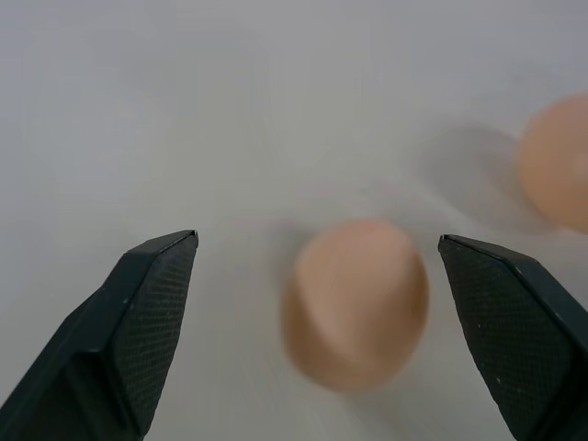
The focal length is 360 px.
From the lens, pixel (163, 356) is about 0.076 m away.
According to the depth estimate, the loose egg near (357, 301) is 0.088 m from the camera.
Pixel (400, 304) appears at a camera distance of 0.089 m.
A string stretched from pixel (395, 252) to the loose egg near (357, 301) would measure 0.017 m.
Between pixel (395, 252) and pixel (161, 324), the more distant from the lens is pixel (395, 252).
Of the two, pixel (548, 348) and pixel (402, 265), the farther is pixel (402, 265).
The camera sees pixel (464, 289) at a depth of 0.088 m.
